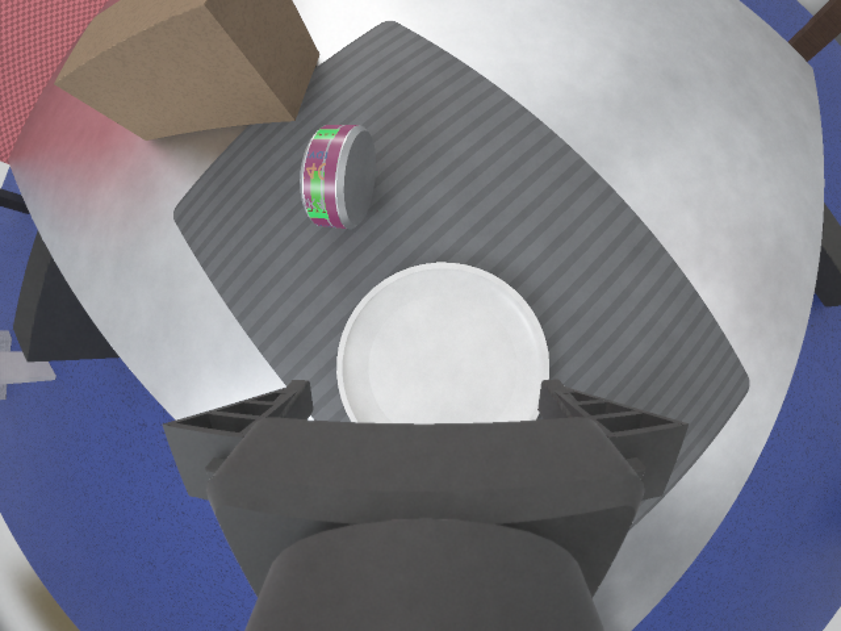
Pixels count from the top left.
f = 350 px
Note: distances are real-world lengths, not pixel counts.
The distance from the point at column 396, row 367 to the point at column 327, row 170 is 6.5 inches.
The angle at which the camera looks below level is 84°.
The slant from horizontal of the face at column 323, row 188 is 36°.
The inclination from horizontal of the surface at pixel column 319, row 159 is 8°.
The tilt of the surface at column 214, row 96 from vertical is 0°.
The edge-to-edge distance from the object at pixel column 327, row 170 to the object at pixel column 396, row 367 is 2.0 inches.
